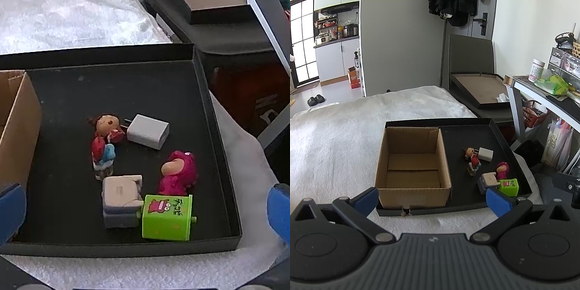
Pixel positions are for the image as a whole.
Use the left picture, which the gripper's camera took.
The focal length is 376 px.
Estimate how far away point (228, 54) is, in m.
0.721
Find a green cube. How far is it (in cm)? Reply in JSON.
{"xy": [167, 217], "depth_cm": 35.2}
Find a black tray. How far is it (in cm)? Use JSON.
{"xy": [185, 116], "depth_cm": 52.5}
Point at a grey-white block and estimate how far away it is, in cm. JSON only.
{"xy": [120, 201], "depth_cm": 37.1}
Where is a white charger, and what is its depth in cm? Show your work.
Position in the image: (147, 131)
Edge pixels: (127, 126), (166, 137)
Apparent size = √((166 − 127)² + (137 − 126)²) = 41 px
True size ≈ 5.3 cm
Depth = focal length × true size ÷ apparent size = 376 × 5.3 ÷ 41 = 48.6 cm
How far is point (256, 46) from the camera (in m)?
0.742
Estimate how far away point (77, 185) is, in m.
0.436
